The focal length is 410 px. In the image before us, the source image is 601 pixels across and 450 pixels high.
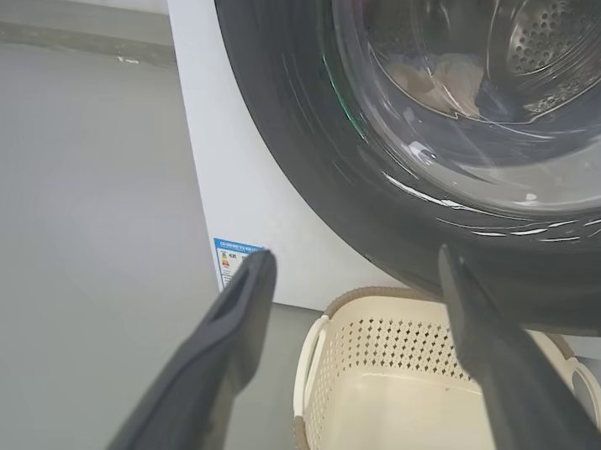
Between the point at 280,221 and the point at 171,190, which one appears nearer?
the point at 280,221

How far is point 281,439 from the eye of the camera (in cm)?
50.3

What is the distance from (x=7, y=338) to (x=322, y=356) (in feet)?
1.40

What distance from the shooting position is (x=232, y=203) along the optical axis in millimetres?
499

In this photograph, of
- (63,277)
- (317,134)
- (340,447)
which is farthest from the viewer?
(63,277)

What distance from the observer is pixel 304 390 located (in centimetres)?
39.4

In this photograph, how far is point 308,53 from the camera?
13.01 inches

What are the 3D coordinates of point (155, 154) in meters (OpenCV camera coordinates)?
(-0.305, -0.152, 0.917)

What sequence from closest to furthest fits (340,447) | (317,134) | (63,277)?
(317,134) → (340,447) → (63,277)

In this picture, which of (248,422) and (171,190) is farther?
(171,190)

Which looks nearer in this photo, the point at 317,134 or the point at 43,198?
the point at 317,134

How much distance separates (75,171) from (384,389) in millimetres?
713

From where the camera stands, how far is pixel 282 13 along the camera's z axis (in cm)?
31.2

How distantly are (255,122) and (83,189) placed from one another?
1.893 ft

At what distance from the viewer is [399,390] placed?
0.54 m

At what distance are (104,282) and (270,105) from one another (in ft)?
1.47

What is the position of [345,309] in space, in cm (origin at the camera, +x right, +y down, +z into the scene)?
(5.1, 9.6, 47.8)

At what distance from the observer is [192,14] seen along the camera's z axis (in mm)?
360

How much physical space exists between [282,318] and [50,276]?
1.166 feet

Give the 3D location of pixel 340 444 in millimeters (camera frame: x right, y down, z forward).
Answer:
(47, 254, 499)

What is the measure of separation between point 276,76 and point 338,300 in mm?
251

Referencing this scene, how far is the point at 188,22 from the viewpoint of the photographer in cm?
36.6

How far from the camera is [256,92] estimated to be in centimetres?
36.0
